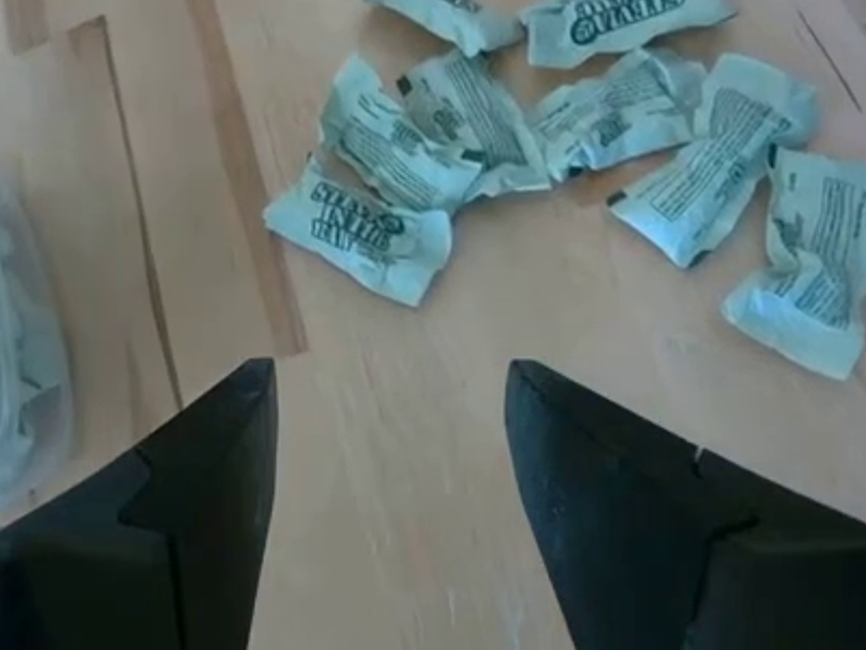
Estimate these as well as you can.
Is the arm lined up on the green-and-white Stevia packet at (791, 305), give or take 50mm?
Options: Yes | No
No
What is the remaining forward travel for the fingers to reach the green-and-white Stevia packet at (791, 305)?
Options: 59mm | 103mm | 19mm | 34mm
59mm
